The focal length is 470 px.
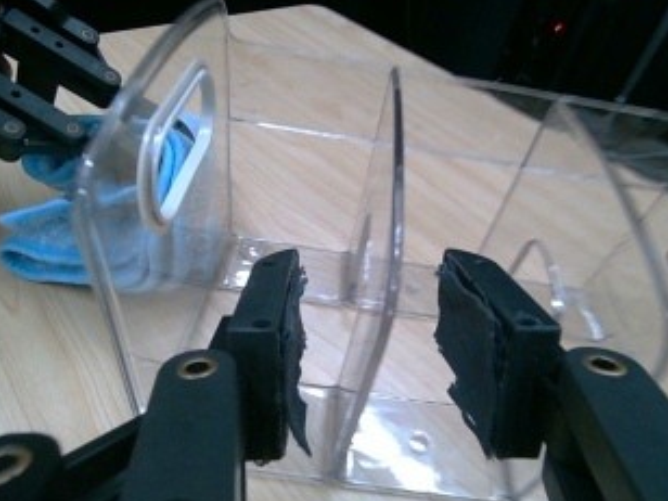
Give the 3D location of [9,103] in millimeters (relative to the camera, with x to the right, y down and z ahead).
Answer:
(-132, -60, 190)

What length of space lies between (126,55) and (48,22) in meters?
0.271

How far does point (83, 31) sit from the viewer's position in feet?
0.716

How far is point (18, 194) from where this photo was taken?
0.302 metres

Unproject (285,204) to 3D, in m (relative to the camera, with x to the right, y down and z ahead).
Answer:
(-0.034, -0.032, 0.333)

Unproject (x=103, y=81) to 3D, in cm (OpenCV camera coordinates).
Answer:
(-10.6, -7.8, 21.5)

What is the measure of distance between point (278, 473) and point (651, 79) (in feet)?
7.209

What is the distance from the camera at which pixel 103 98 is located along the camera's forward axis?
8.78 inches

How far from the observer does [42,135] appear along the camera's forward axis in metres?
0.200

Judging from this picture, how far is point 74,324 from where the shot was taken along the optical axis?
0.240 meters

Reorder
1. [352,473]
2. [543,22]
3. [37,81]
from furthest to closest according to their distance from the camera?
[543,22], [37,81], [352,473]

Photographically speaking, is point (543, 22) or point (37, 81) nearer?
point (37, 81)

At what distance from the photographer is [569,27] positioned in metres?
1.502

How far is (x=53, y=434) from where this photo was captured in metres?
0.201

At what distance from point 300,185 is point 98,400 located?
198 millimetres

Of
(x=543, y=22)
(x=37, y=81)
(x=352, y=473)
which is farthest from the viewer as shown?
(x=543, y=22)

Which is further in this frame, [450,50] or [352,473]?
[450,50]

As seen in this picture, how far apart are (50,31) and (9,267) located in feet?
0.400

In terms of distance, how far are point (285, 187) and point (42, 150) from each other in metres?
0.169

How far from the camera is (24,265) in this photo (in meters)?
0.247

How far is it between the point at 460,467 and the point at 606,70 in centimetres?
218.5

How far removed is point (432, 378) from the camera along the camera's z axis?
248mm
